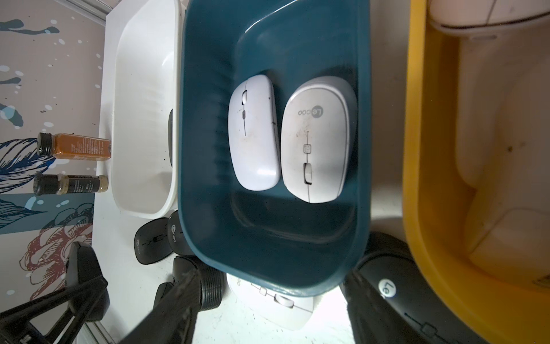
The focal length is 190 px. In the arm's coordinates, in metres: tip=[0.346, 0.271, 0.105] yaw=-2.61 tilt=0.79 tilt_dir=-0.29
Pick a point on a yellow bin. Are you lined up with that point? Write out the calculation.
Yellow bin: pixel (476, 290)
Spot straight below the gripper: (328, 243)
Offset right in the picture ~ 0.080 m
Offset up in the picture ~ 0.000 m
Picture right, in the arm's axes = (cos(yaw), sin(yaw)) = (cos(-2.61), sin(-2.61)) = (-0.862, -0.507)
Picture up, in the arm's axes = (-sin(yaw), cos(yaw)) = (0.507, -0.862)
Move = offset right * picture right + offset up * picture up = 0.080 * (-0.862, -0.507) + 0.000 * (0.507, -0.862) = (-0.069, -0.041) m
Goal = tip + move = (0.346, 0.271) + (-0.069, -0.041) = (0.277, 0.230) m
Distance to move = sqrt((-0.069)**2 + (-0.041)**2) = 0.080 m
Lined up (within 0.02 m)? 0.080 >= 0.02, so no
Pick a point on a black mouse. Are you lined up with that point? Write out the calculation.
Black mouse: pixel (176, 238)
Spot straight below the gripper: (328, 243)
Offset right in the picture ~ -0.185 m
Offset up in the picture ~ -0.019 m (measured in the arm's xy plane; from this camera angle, the point appears above the landing spot)
Picture right, in the arm's axes = (cos(yaw), sin(yaw)) = (cos(-2.61), sin(-2.61)) = (-0.862, -0.507)
Picture up, in the arm's axes = (-sin(yaw), cos(yaw)) = (0.507, -0.862)
Move = offset right * picture right + offset up * picture up = -0.185 * (-0.862, -0.507) + (-0.019) * (0.507, -0.862) = (0.150, 0.110) m
Goal = tip + move = (0.346, 0.271) + (0.150, 0.110) = (0.496, 0.381) m
Distance to move = sqrt(0.150**2 + 0.110**2) = 0.186 m
Lined up (within 0.02 m)? 0.186 >= 0.02, so no
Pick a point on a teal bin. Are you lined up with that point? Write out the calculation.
Teal bin: pixel (289, 244)
Spot straight below the gripper: (328, 243)
Offset right in the picture ~ -0.033 m
Offset up in the picture ~ -0.005 m
Picture right, in the arm's axes = (cos(yaw), sin(yaw)) = (cos(-2.61), sin(-2.61)) = (-0.862, -0.507)
Picture up, in the arm's axes = (-sin(yaw), cos(yaw)) = (0.507, -0.862)
Move = offset right * picture right + offset up * picture up = -0.033 * (-0.862, -0.507) + (-0.005) * (0.507, -0.862) = (0.026, 0.021) m
Goal = tip + move = (0.346, 0.271) + (0.026, 0.021) = (0.372, 0.292) m
Distance to move = sqrt(0.026**2 + 0.021**2) = 0.033 m
Lined up (within 0.02 m)? 0.033 >= 0.02, so no
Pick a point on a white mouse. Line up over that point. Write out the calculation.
White mouse: pixel (253, 116)
Spot straight below the gripper: (328, 243)
Offset right in the picture ~ -0.064 m
Offset up in the picture ~ 0.106 m
Picture right, in the arm's axes = (cos(yaw), sin(yaw)) = (cos(-2.61), sin(-2.61)) = (-0.862, -0.507)
Picture up, in the arm's axes = (-sin(yaw), cos(yaw)) = (0.507, -0.862)
Move = offset right * picture right + offset up * picture up = -0.064 * (-0.862, -0.507) + 0.106 * (0.507, -0.862) = (0.109, -0.059) m
Goal = tip + move = (0.346, 0.271) + (0.109, -0.059) = (0.455, 0.212) m
Distance to move = sqrt(0.109**2 + (-0.059)**2) = 0.124 m
Already lined up (within 0.02 m)? 0.124 >= 0.02, so no
